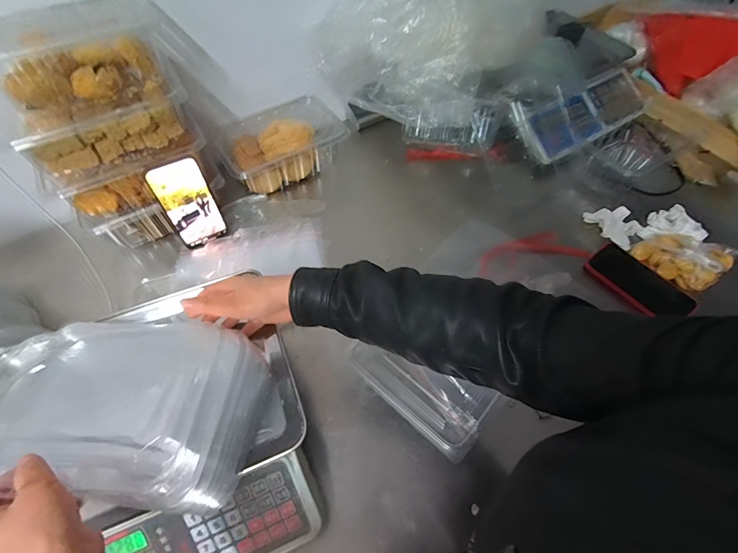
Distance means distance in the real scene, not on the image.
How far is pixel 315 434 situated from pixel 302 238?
0.332m

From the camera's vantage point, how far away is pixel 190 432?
1.079ft

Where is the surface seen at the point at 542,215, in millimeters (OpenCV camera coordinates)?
(323, -114, 694)

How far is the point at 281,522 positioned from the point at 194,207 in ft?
1.570

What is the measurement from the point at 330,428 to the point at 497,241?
43.2 centimetres

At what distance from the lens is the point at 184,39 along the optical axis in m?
0.608

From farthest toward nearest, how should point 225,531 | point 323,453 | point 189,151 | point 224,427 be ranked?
point 189,151
point 323,453
point 225,531
point 224,427

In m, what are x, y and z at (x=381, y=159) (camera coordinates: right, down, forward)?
(0.028, -0.272, 0.864)

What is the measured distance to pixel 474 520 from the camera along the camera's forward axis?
1.499ft

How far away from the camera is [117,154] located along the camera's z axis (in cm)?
55.2

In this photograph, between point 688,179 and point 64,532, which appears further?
point 688,179

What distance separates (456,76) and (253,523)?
64.8 centimetres

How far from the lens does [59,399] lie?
0.372 m

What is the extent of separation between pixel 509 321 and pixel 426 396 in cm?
26.3

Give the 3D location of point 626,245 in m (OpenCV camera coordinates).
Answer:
(0.448, -0.054, 0.648)

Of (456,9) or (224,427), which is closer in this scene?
(224,427)

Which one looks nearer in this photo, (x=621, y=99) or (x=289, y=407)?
(x=289, y=407)

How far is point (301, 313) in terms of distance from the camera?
37.4 cm

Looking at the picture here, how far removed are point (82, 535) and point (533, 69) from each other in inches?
38.40

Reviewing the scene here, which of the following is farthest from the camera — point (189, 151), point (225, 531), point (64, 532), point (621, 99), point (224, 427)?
point (621, 99)

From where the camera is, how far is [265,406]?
0.400m

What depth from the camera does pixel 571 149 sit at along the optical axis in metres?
0.698

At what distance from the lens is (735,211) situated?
0.721m
